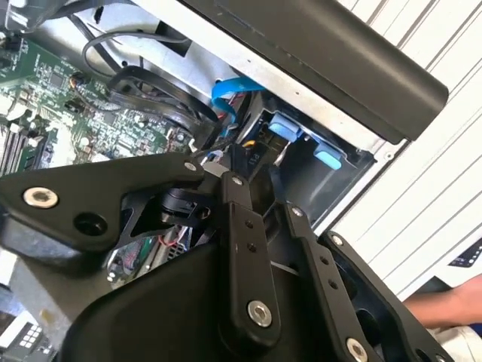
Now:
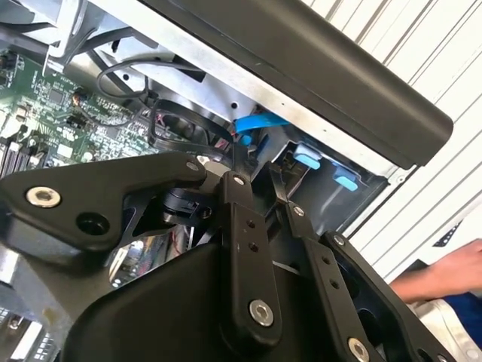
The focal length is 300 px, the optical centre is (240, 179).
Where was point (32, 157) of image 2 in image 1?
[30, 139]
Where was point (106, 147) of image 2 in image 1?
[103, 133]
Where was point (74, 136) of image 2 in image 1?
[73, 121]
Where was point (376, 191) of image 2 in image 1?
[363, 170]
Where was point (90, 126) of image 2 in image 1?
[88, 111]
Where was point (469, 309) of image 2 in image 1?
out of view
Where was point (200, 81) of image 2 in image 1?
[183, 55]
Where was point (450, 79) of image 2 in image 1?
[468, 72]
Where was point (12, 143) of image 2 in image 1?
[12, 124]
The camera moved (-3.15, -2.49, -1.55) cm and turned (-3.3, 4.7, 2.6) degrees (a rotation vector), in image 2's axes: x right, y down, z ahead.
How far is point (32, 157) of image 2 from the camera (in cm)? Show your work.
Match in image 1: (30, 139)
Lens distortion: small
Corrected for the turn = (30, 139) rotated by (3.3, -4.7, -2.6) degrees = (-13, 129)
Shift in x = -13 - 32 = -45 px
Pixels from centre = -13 - 240 = -253 px
Depth = (focal length * move right - pixels from centre * move ahead) / shift = (300 * (-3.15) - (-253) * (-1.55)) / (-45) = (-945 - 392.15) / (-45) = -1337.15 / (-45) = 29.7 cm
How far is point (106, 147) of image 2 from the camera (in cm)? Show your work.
Match in image 1: (103, 133)
Lens distortion: small
Corrected for the turn = (103, 133) rotated by (3.3, -4.7, -2.6) degrees = (68, 120)
Shift in x = 68 - 106 = -38 px
Pixels from centre = 68 - 240 = -172 px
Depth = (focal length * move right - pixels from centre * move ahead) / shift = (300 * (-3.15) - (-172) * (-1.55)) / (-38) = (-945 - 266.6) / (-38) = -1211.6 / (-38) = 31.9 cm
